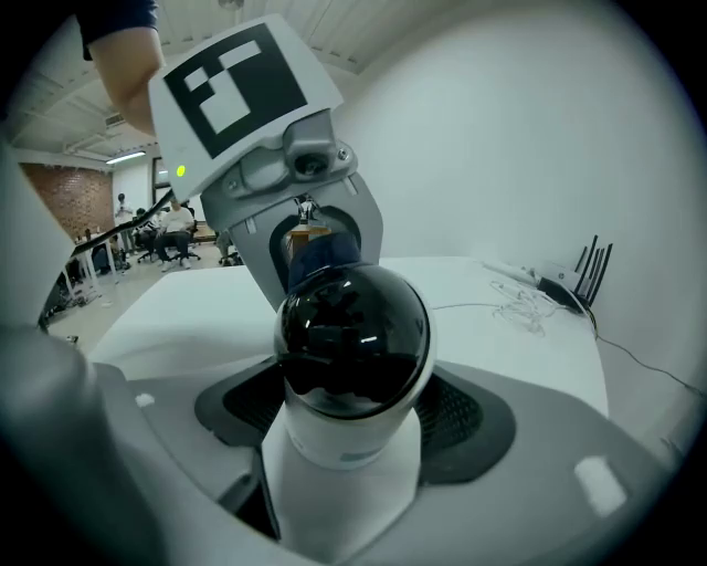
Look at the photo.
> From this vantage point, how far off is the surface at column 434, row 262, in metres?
0.550 metres
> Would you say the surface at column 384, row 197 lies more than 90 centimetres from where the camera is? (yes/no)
Yes
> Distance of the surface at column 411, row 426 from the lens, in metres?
0.097 metres
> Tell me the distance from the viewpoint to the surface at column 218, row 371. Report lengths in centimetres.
6.6 centimetres
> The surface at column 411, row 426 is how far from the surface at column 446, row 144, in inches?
47.2 inches
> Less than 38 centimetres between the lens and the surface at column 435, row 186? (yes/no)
No
